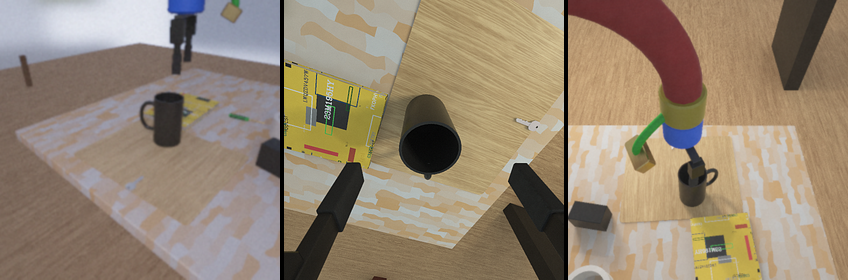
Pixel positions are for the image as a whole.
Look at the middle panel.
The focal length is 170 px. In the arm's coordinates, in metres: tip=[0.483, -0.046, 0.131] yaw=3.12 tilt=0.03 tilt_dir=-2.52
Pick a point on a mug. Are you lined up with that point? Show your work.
Mug: at (428, 139)
Spot straight below the gripper: (425, 101)
Offset right in the picture ≈ 0.004 m
Offset up in the picture ≈ -0.055 m
Picture right, in the arm's axes = (cos(yaw), sin(yaw)) = (cos(3.12), sin(3.12)) = (-1.000, 0.022)
Picture up, in the arm's axes = (-sin(yaw), cos(yaw)) = (-0.022, -1.000)
Move = offset right × picture right + offset up × picture up = 0.004 × (-1.000, 0.022) + (-0.055) × (-0.022, -1.000) = (-0.003, 0.055) m
Target = tip + move = (0.483, -0.046) + (-0.003, 0.055) = (0.480, 0.009) m
Length of the move = √((-0.003)² + 0.055²) = 0.055 m
Lined up (within 0.02 m)? 0.055 ≥ 0.02, so no
